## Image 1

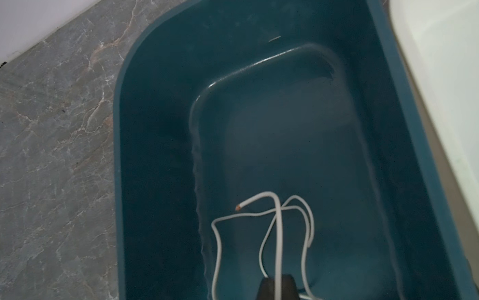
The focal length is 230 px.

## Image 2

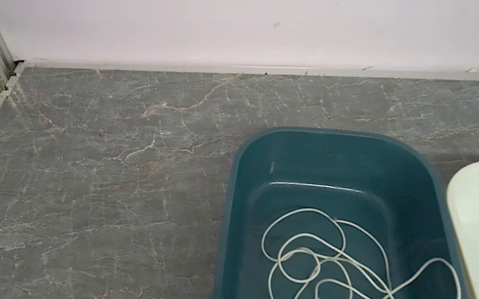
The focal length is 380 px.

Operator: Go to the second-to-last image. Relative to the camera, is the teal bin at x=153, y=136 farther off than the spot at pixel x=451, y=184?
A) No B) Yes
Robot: B
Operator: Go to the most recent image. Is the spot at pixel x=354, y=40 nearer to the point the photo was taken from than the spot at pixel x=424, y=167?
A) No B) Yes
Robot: A
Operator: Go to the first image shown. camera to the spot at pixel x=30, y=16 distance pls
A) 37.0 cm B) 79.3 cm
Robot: A
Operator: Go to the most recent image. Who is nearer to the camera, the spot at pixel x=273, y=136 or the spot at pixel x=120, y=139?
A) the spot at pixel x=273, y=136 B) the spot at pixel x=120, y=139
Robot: A
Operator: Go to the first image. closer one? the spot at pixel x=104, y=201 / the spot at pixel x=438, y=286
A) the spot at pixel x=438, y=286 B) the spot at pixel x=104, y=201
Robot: A
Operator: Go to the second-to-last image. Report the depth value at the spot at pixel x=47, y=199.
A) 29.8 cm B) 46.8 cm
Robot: A
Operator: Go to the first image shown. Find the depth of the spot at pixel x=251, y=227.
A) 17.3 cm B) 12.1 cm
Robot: A
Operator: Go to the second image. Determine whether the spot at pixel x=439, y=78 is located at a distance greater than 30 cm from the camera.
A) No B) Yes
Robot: B
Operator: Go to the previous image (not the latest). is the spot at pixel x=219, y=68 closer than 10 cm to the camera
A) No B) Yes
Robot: A
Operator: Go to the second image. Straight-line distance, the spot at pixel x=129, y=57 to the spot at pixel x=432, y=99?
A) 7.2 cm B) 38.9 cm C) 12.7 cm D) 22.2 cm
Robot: B
